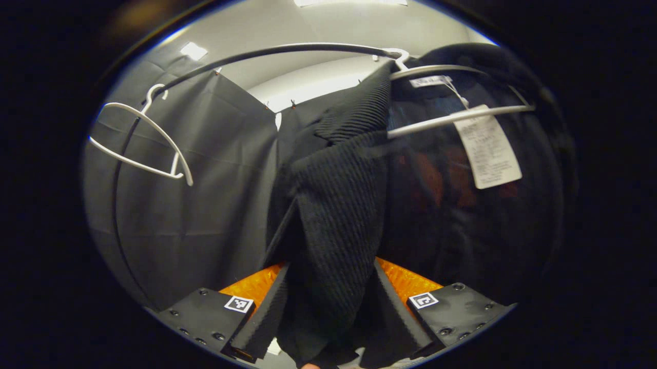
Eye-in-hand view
Going by depth from the camera, is the surface at column 351, row 112 the nearer one relative to the surface at column 215, row 137? Yep.
What's the 3D distance the surface at column 302, row 111 to the surface at column 340, row 94 (cm)? roughly 35.4 cm
More than 140 cm between the camera and the surface at column 340, row 94? Nope.
How far off is the surface at column 322, row 269 from whoever took this picture (cm)? It's about 8.7 cm away.
Checking: how far is the surface at column 302, row 111 from my camera right now (cm)? 123.5 cm, roughly.
How much extra depth does the surface at column 304, row 94 have over the surface at column 252, row 136 (cm)? The surface at column 304, row 94 is 35.7 cm farther back.
